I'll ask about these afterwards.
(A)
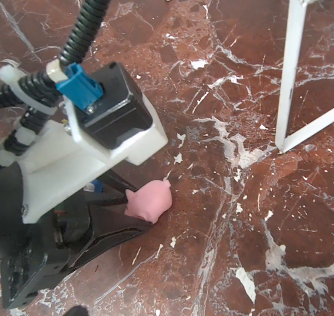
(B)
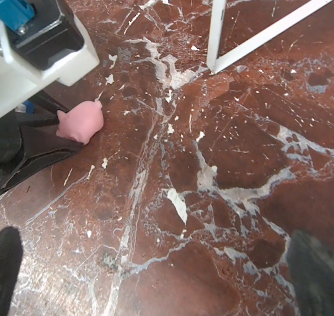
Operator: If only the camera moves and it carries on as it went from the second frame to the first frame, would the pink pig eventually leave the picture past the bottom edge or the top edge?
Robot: the bottom edge
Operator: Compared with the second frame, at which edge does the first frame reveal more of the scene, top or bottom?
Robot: top
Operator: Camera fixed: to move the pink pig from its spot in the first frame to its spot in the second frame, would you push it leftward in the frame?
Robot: yes
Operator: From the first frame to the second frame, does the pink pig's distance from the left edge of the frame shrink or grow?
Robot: shrink
